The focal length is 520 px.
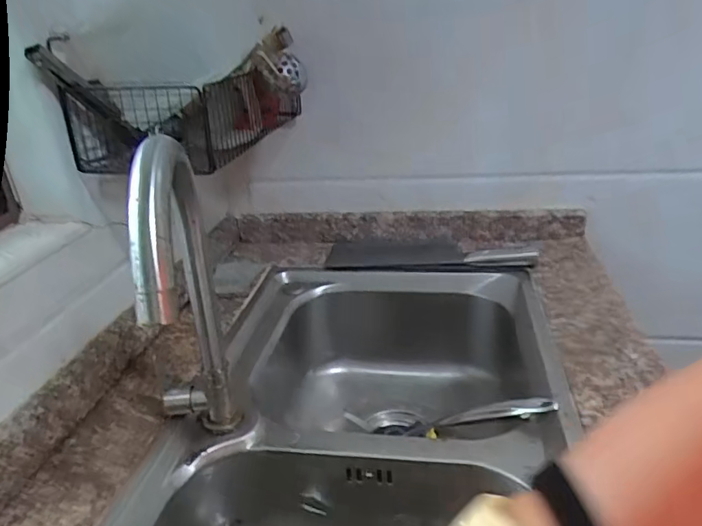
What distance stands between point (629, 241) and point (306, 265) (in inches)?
20.66

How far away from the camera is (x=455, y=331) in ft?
2.617

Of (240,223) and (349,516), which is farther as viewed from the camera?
(240,223)

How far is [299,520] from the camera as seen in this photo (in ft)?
1.740

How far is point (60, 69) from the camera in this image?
1.642 ft

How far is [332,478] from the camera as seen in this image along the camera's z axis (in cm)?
52.4

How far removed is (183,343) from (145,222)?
1.302ft

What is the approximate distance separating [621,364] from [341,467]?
31.6cm

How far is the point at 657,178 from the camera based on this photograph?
81.6cm

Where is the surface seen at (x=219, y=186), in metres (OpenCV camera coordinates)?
(-0.229, -0.134, 0.914)

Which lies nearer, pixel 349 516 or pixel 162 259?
pixel 162 259

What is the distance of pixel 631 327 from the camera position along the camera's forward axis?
61.6cm

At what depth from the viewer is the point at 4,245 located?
50.0 centimetres

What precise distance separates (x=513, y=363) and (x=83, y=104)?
2.085 feet

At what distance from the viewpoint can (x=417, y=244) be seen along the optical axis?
891 mm

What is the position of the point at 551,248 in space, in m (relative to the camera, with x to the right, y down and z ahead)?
(0.317, -0.022, 0.831)

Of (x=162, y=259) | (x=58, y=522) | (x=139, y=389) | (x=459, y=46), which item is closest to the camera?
(x=162, y=259)

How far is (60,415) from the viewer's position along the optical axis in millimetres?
510

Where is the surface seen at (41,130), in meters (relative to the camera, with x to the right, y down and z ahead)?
(-0.310, -0.133, 0.525)

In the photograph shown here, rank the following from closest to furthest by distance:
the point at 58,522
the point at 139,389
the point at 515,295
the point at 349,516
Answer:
1. the point at 58,522
2. the point at 349,516
3. the point at 139,389
4. the point at 515,295

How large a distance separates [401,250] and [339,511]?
431mm

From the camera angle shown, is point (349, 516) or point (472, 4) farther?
point (472, 4)
